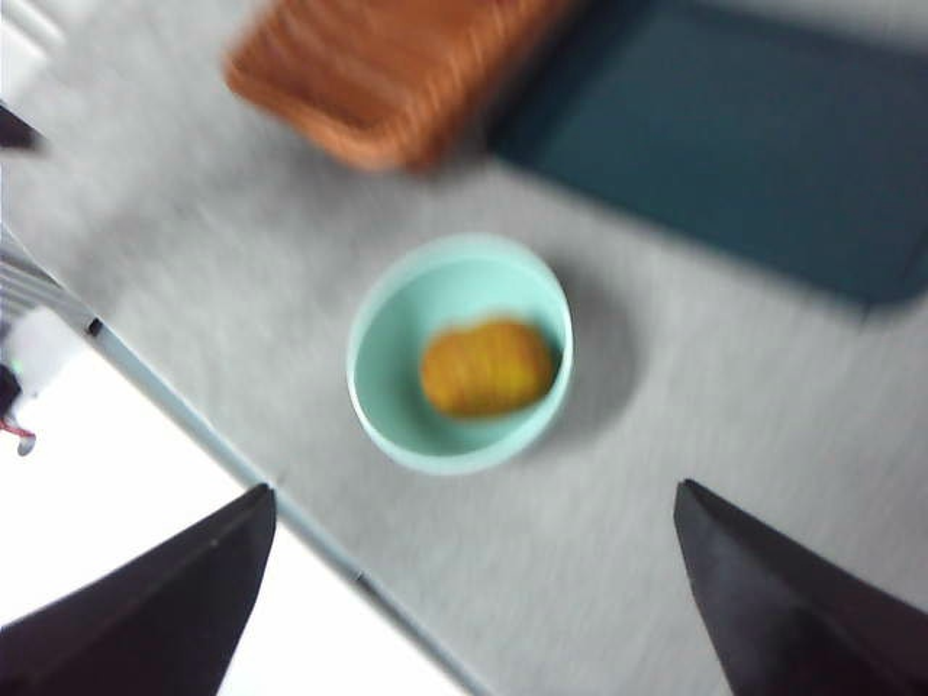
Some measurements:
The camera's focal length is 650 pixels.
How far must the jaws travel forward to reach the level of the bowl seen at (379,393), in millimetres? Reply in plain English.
Along where the gripper points, the separation between its tips and the bowl seen at (379,393) is 211 mm.
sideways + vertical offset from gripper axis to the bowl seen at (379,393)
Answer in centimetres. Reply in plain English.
The in-plane displacement from the gripper axis to the bowl seen at (379,393) amounts to 5.2 cm left and 7.8 cm down.
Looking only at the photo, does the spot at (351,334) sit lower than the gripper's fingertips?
No.
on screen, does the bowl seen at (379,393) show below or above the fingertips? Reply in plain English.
In the camera image, the bowl seen at (379,393) is above the fingertips.
